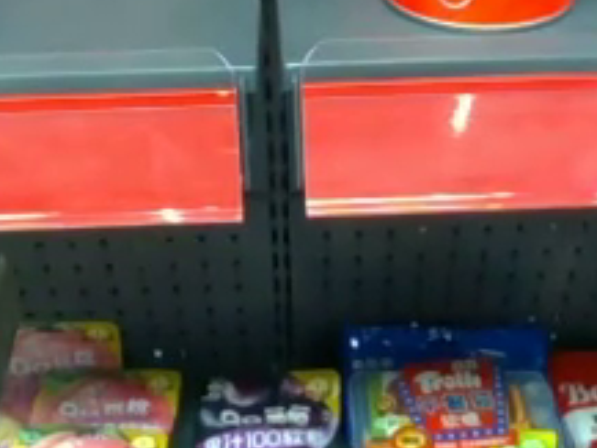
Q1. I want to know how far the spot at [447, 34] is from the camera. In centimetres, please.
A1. 29.9 cm

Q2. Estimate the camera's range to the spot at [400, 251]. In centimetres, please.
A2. 71.7 cm

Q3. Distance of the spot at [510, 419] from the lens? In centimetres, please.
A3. 65.4 cm

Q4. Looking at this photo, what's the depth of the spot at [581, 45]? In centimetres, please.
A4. 28.5 cm

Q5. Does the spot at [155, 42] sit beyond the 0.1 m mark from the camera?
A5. Yes

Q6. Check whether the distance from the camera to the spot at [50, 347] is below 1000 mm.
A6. Yes

